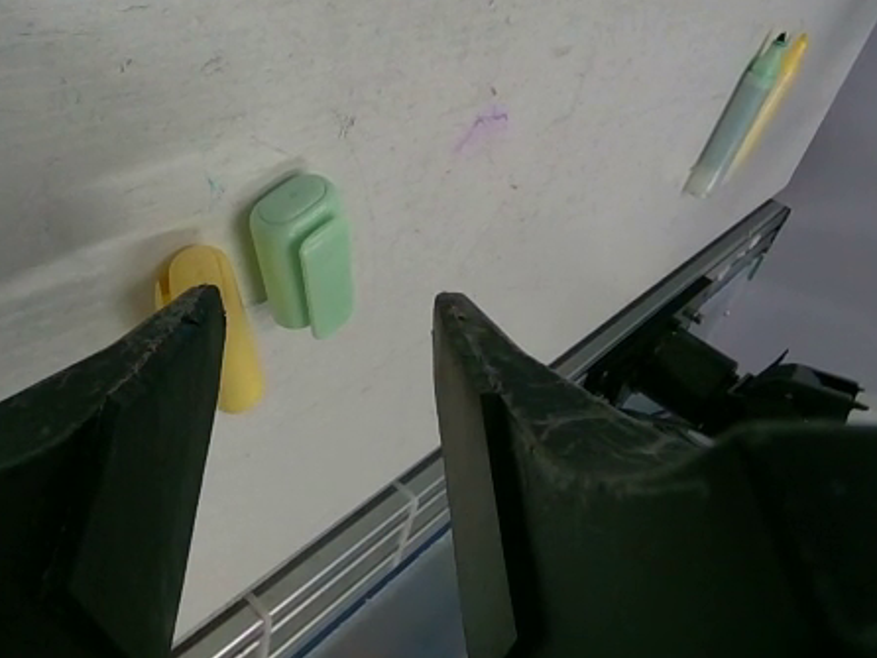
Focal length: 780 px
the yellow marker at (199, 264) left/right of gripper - Left
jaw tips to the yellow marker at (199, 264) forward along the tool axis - 1.9cm
